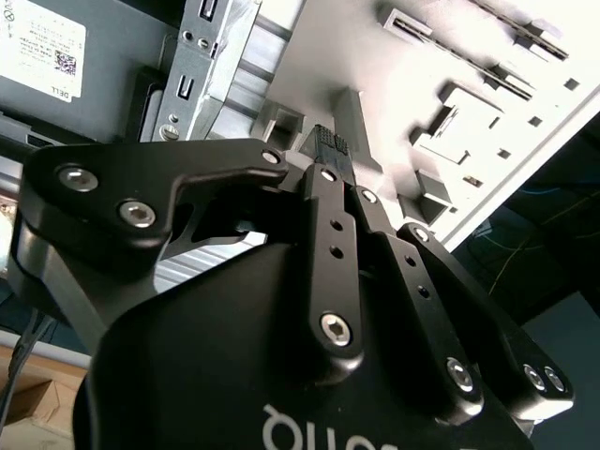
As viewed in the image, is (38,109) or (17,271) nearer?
(17,271)

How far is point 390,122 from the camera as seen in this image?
1.159ft

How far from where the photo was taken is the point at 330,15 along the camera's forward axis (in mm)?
299

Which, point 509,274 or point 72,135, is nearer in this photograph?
point 72,135

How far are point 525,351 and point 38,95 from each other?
24.1cm

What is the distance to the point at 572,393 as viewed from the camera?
9.2 cm

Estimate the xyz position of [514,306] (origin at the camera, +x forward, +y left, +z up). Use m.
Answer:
(1.751, -1.028, -0.392)

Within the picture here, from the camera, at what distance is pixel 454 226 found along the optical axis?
439 mm

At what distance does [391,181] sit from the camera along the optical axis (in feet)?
1.30

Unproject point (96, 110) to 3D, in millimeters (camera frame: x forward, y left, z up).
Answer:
(198, 108, 61)

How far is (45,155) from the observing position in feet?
0.25

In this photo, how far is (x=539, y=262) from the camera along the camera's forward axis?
1.56 metres

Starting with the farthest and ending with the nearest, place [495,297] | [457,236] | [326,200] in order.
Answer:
[495,297] → [457,236] → [326,200]

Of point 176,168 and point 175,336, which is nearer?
point 175,336

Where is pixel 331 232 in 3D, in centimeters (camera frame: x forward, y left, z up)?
(9.7, -0.9, -0.2)

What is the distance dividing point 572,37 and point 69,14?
36.6 centimetres

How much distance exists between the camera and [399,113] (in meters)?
0.35

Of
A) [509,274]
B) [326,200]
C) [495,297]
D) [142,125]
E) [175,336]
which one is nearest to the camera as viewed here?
[175,336]

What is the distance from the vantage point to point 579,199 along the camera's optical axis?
1.36 metres

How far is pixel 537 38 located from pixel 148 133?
29.1cm

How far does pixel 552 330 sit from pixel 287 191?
1.96 m

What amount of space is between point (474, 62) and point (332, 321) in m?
0.33

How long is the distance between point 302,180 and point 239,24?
0.23 meters
